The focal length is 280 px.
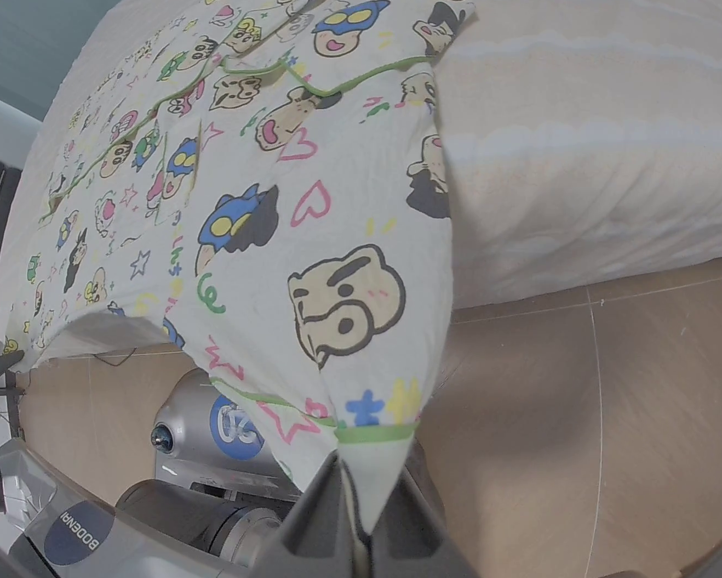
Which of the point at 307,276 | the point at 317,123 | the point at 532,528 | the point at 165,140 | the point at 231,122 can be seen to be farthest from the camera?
the point at 532,528

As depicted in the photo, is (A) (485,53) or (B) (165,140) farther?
(B) (165,140)

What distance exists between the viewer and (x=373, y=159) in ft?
0.35

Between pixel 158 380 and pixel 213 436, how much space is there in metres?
0.56

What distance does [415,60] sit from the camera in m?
0.13

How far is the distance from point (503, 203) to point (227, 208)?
5.71 inches

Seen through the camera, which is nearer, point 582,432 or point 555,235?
point 555,235

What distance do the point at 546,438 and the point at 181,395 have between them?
0.64m

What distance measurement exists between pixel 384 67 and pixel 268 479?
0.42 meters

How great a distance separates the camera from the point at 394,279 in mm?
84

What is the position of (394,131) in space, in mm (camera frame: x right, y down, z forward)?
(14, -64, 109)

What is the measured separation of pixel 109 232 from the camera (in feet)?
0.65

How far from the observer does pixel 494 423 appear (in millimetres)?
478

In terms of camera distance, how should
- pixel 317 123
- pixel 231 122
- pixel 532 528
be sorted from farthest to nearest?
1. pixel 532 528
2. pixel 231 122
3. pixel 317 123

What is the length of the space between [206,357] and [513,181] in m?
0.18

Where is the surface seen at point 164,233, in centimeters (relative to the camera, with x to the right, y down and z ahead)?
(-12.3, -3.6, 15.5)

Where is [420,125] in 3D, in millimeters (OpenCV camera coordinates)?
(26, -69, 110)

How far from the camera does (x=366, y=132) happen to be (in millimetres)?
113

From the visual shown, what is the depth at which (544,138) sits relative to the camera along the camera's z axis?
130 mm

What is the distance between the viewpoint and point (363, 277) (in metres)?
0.09

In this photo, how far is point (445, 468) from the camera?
0.48 m

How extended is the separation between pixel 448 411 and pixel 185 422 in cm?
45.4
